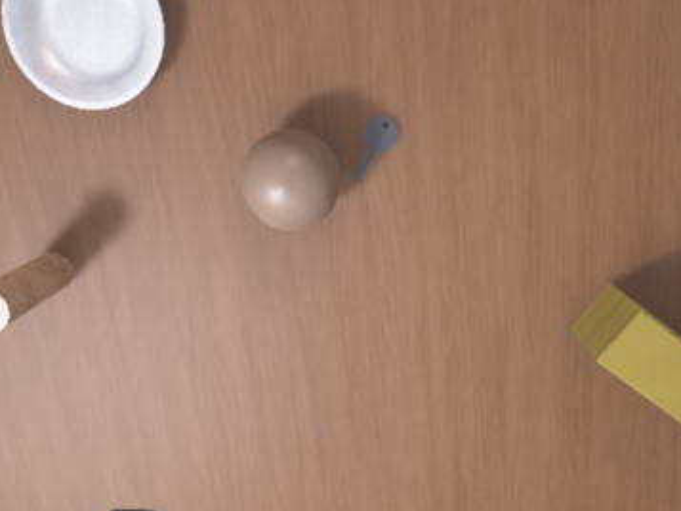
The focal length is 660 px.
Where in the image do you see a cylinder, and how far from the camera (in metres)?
(16, 292), 0.365 metres

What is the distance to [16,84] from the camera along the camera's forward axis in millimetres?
404

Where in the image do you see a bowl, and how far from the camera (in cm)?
(82, 21), 39.0 cm

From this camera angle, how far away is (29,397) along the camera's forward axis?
45.3cm

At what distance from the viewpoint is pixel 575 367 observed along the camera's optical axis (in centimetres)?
42.9

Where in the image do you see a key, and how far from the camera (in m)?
(376,140), 0.397 m

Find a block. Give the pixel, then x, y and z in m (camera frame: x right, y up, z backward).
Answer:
(666,368), at (0.190, -0.067, -0.366)

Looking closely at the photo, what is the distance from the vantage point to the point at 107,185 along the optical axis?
1.363 ft

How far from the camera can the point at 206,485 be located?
46.3cm

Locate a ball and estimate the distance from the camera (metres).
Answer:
[290,180], 0.352 metres

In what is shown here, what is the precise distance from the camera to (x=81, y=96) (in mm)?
390

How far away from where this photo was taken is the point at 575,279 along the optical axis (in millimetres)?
414

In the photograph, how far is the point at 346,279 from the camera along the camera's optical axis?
422mm

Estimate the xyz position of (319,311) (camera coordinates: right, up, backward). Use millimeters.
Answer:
(-13, -38, -428)

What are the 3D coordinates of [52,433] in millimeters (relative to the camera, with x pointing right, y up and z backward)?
(-197, -125, -459)
